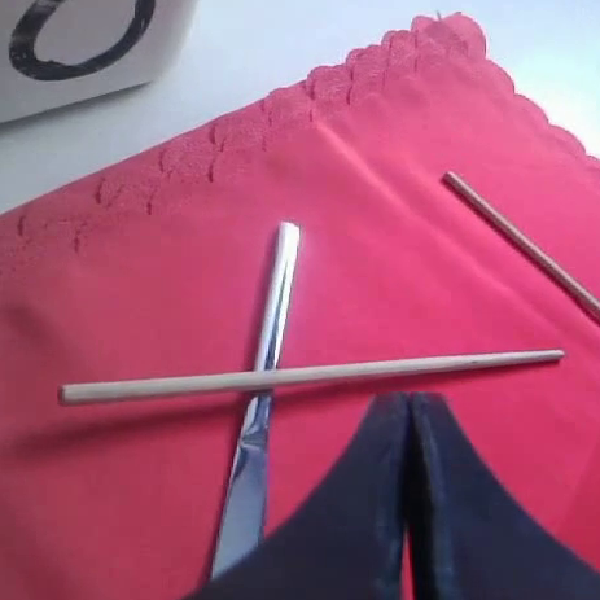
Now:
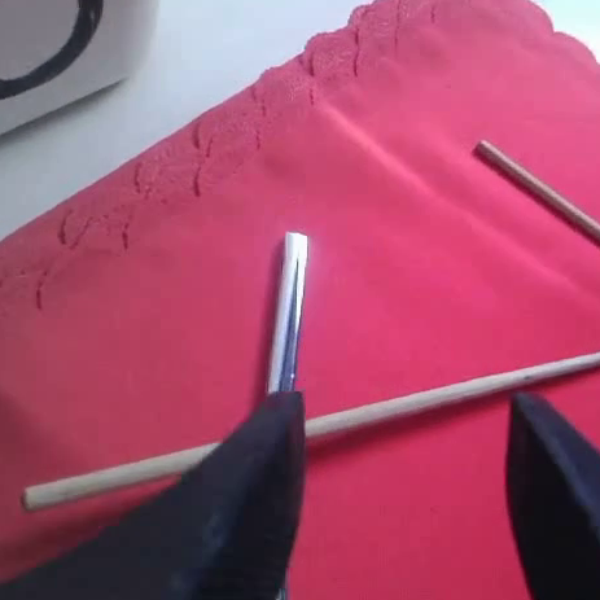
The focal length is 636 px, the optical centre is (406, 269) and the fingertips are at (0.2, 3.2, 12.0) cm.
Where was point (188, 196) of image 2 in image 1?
[203, 180]
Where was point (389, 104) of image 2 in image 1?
[374, 131]
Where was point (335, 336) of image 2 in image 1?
[317, 310]
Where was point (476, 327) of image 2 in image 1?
[434, 318]
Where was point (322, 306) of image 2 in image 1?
[307, 284]
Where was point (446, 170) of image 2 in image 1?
[418, 191]
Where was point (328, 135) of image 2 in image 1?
[322, 148]
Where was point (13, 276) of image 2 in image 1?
[56, 222]
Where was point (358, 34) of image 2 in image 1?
[353, 71]
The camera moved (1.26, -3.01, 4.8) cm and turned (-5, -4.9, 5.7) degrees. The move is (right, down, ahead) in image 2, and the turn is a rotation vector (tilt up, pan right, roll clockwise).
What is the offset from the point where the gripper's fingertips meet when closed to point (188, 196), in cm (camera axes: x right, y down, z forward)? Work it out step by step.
In image 1: (203, 180)
Lens distortion: small
With the camera's turn undone = (203, 180) rotated by (5, 4.9, -5.7) degrees = (249, 143)
Disparity in x = 249 − 188 = 61 px
Pixels from centre = 249 − 406 = -157 px
Depth = (focal length × move right − pixels from centre × move ahead) ÷ disparity = (636 × 1.26 − (-157) × 4.8) ÷ 61 = (801.36 − (-753.6)) ÷ 61 = 1554.96 ÷ 61 = 25.5 cm
Right of the camera = (x − centre x) × depth ÷ focal length = (188 − 406) × 25.5 ÷ 636 = -8.7 cm
Down from the camera = (y − centre y) × depth ÷ focal length = (196 − 269) × 25.5 ÷ 636 = -2.9 cm
Offset = (right, down, depth) − fingertips = (-8.7, -2.9, 25.5) − (0.2, 3.2, 12.0) = (-8.9, -6.1, 13.5) cm
Would the fingertips close on that exact spot? no
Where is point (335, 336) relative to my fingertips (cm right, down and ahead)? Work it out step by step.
In image 1: (317, 310)
Lens distortion: small
With the camera's turn undone = (317, 310) rotated by (5, 4.9, -5.7) degrees = (374, 260)
Disparity in y = 260 − 336 = -76 px
Pixels from centre = 260 − 269 = -9 px
Depth = (focal length × move down − pixels from centre × move ahead) ÷ disparity = (636 × (-3.01) − (-9) × 4.8) ÷ (-76) = (-1914.36 − (-43.2)) ÷ (-76) = -1871.16 ÷ (-76) = 24.6 cm
Right of the camera = (x − centre x) × depth ÷ focal length = (335 − 406) × 24.6 ÷ 636 = -2.7 cm
Down from the camera = (y − centre y) × depth ÷ focal length = (336 − 269) × 24.6 ÷ 636 = 2.6 cm
Offset = (right, down, depth) − fingertips = (-2.7, 2.6, 24.6) − (0.2, 3.2, 12.0) = (-2.9, -0.6, 12.6) cm
Would the fingertips close on that exact spot? no
